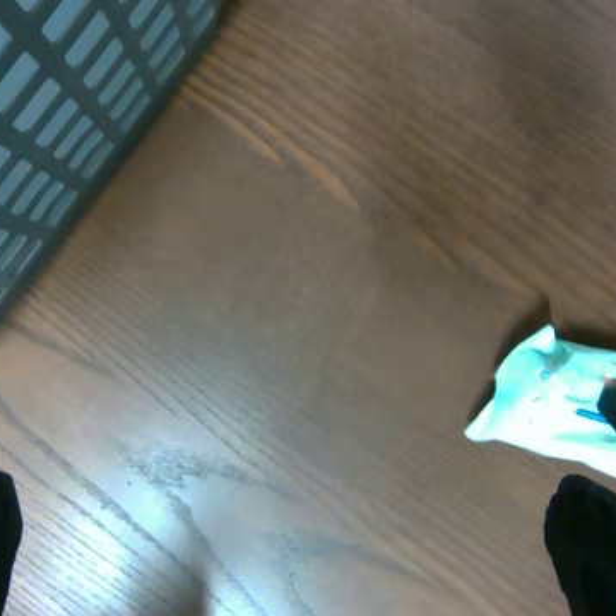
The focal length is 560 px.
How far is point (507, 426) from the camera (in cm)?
34.6
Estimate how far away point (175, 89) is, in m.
0.380
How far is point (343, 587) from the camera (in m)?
0.361
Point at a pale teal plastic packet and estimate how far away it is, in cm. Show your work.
Pixel: (539, 416)
Endpoints: (575, 461), (607, 351)
Size in pixels = √((607 - 575)² + (461 - 351)²) = 115 px
Real size ≈ 7.1 cm
Depth = focal length × real size / size in pixels = 560 × 7.1 / 115 = 34.6 cm
